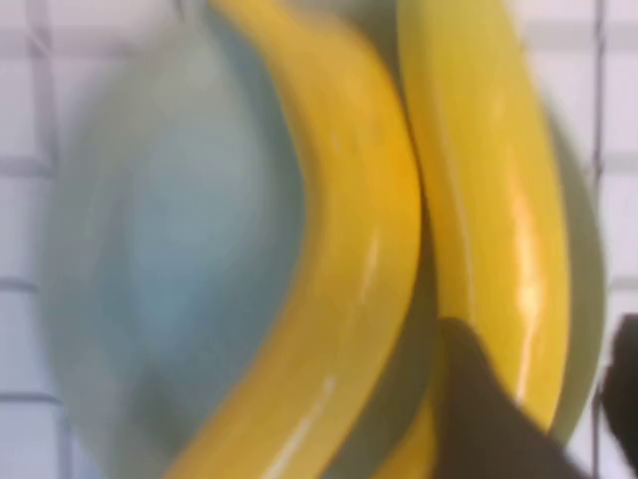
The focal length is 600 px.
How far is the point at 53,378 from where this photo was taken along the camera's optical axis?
0.211 m

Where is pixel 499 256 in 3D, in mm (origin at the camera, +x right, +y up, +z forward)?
(54, -1, 178)

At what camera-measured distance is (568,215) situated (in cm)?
20.4

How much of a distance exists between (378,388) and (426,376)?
0.018 m

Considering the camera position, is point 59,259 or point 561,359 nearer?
point 561,359

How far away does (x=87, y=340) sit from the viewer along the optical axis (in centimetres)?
22.0

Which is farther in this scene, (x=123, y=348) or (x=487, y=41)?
(x=123, y=348)

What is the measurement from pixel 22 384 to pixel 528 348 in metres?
0.182

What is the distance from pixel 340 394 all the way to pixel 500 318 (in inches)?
2.08

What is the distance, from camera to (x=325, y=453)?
0.619 ft

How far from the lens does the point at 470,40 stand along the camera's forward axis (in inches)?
7.05

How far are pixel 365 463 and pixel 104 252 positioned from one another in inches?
4.79

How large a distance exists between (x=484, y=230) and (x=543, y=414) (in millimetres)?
58

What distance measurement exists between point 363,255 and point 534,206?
0.173ft

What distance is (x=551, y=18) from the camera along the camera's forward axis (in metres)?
0.215

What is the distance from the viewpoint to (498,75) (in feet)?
0.590

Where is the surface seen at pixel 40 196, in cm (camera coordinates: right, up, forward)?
(-10.3, 2.1, 22.6)

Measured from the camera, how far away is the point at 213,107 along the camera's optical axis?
0.218 metres

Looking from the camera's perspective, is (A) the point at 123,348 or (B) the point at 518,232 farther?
(A) the point at 123,348

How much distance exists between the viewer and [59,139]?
0.736 feet

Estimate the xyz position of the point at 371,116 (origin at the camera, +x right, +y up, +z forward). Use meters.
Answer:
(0.017, 0.042, 0.186)
